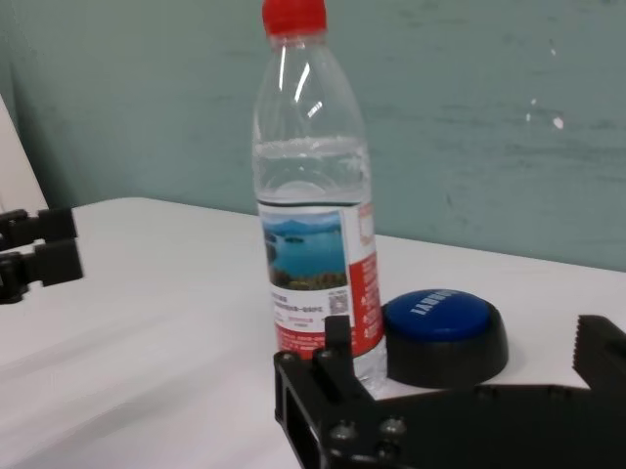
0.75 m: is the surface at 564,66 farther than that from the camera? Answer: No
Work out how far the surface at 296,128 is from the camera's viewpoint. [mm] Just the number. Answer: 294
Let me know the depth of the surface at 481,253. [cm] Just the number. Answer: 58.2
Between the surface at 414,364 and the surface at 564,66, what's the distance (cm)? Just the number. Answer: 29.2
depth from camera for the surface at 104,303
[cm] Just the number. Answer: 55.1
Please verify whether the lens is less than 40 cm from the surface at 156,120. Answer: No
